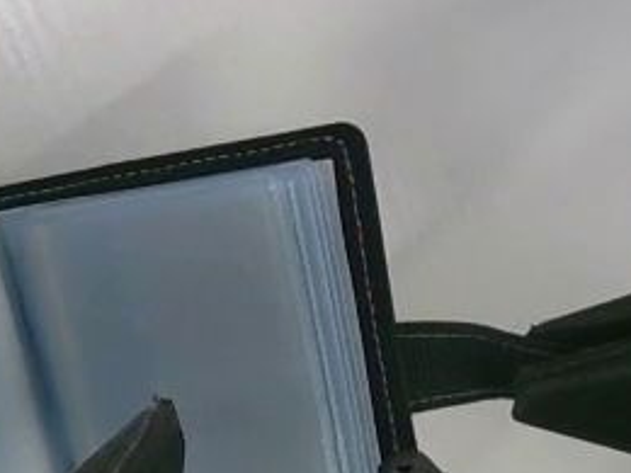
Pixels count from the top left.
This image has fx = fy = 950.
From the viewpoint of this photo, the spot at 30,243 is 0.196 m away.
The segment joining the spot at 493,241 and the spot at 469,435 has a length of 0.064 m.
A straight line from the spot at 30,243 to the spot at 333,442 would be 0.074 m long.
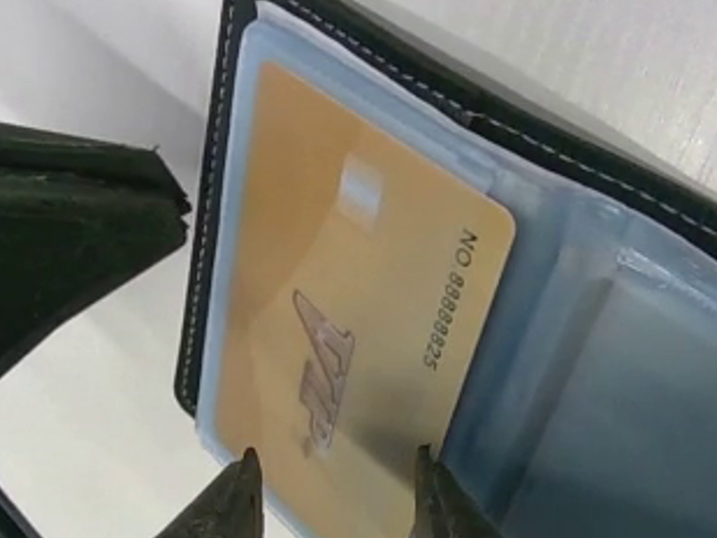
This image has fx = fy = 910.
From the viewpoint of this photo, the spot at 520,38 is 0.125 m away.
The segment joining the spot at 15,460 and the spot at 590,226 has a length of 0.258 m.
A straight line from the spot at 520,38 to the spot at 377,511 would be 0.082 m long.
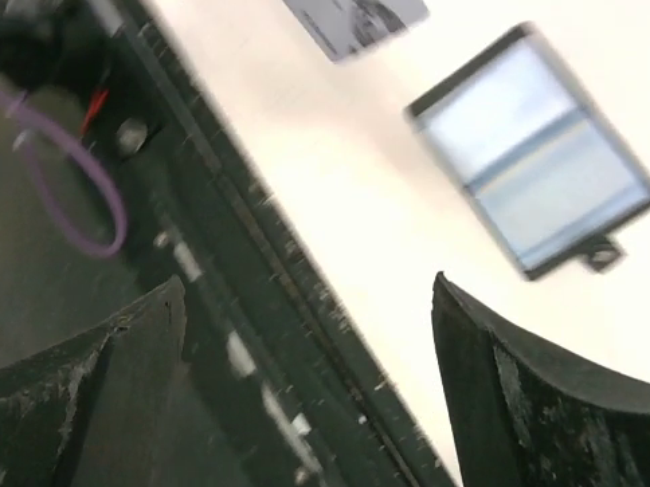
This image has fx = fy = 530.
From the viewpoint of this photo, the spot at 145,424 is 0.116 m away.
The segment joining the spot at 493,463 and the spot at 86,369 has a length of 0.072 m.
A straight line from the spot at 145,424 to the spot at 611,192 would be 0.338 m long.
